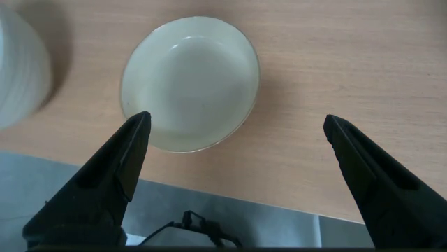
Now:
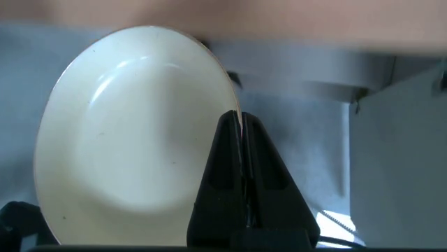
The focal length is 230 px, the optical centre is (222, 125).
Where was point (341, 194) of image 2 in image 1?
out of view
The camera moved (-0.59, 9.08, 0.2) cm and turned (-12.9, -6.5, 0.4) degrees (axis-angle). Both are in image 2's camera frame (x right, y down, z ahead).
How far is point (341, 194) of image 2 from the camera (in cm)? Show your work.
In image 1: out of view, so can't triangulate
Estimated depth ≈ 86.1 cm
